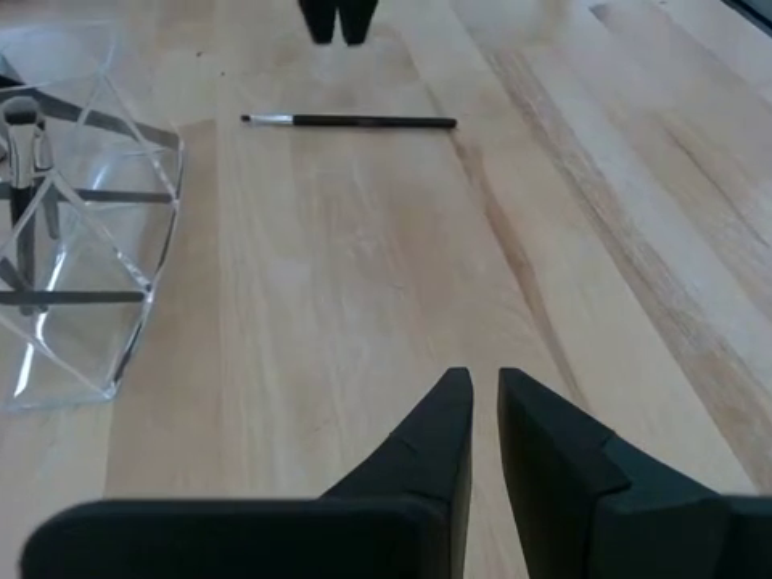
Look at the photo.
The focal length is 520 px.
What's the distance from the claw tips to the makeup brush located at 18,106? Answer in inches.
6.2 in
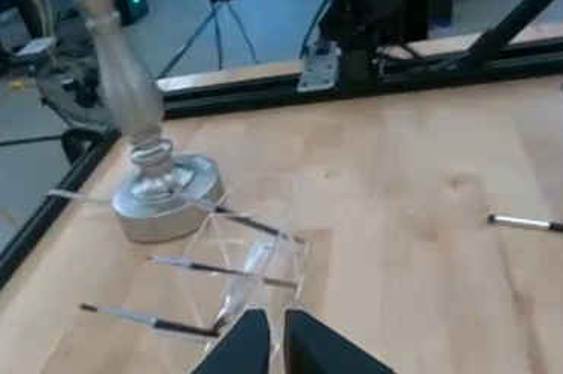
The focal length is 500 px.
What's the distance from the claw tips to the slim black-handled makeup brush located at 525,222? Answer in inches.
16.0 in
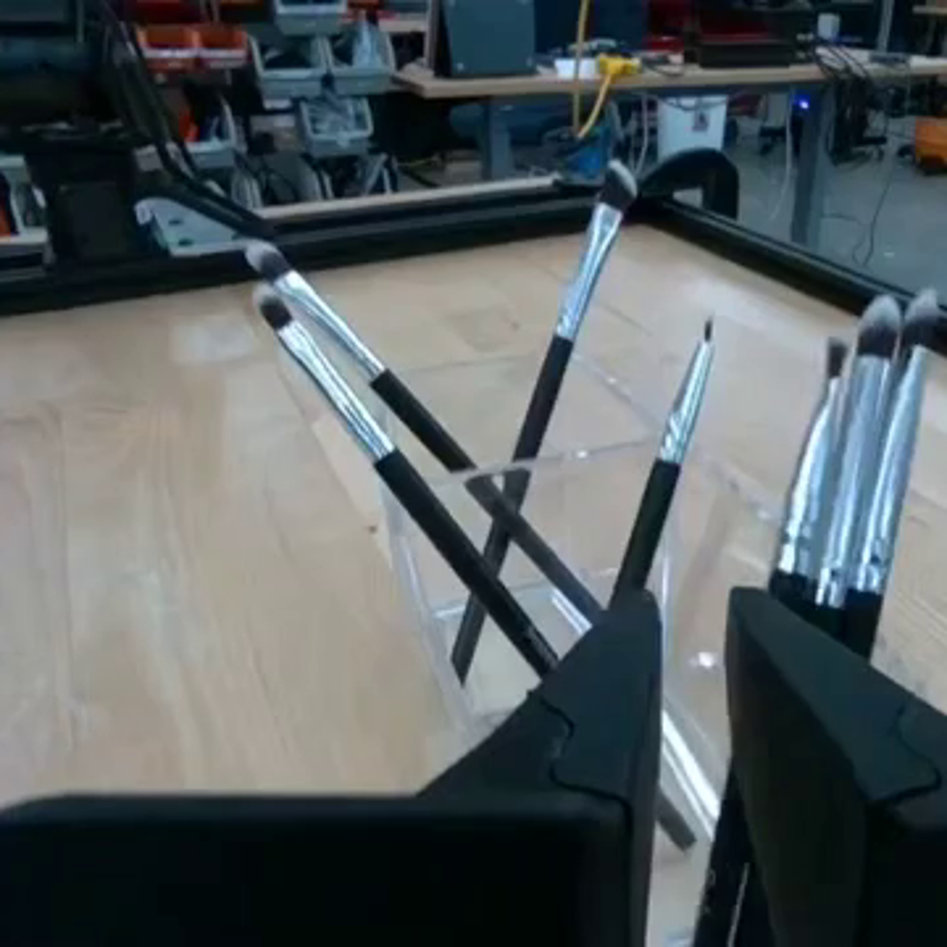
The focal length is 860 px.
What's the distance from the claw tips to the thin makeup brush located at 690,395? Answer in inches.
3.4 in
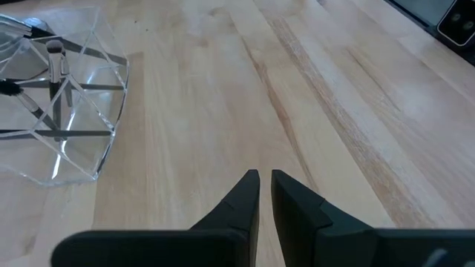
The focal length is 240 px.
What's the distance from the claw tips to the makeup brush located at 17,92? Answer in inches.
5.6 in
